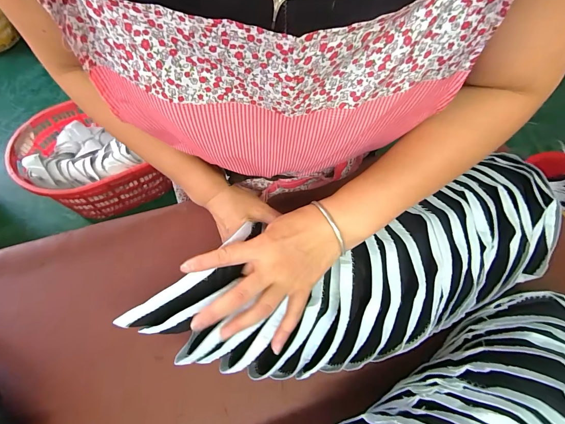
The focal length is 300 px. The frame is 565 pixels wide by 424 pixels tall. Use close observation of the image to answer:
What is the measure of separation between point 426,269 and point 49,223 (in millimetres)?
1447

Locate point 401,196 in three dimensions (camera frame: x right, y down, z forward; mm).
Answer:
(120, -15, 305)

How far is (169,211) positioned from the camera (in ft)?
1.785

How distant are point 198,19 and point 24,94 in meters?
1.980

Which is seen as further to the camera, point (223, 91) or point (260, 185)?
point (260, 185)

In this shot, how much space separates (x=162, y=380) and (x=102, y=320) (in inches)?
5.32

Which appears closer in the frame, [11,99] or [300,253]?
[300,253]

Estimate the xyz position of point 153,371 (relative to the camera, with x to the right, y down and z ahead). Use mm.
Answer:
(-183, 227, 429)

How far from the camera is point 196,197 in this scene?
0.413 meters

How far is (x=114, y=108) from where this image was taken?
25.8cm

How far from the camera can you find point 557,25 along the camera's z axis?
0.239 meters

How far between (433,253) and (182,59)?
342 mm

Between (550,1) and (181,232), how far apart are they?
520 millimetres

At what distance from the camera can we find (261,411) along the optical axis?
16.43 inches

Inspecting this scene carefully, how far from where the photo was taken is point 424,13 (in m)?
0.178

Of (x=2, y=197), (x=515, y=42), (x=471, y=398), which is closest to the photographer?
(x=515, y=42)

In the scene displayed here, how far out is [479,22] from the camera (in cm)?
18.8

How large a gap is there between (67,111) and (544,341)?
5.047 feet

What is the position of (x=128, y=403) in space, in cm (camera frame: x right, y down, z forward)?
(-20.8, 25.8, 40.8)

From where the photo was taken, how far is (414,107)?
0.922 feet

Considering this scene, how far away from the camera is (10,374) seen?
0.412 m

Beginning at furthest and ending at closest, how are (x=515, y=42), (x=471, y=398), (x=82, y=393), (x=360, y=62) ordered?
(x=82, y=393), (x=471, y=398), (x=515, y=42), (x=360, y=62)

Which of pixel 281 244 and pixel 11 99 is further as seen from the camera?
pixel 11 99
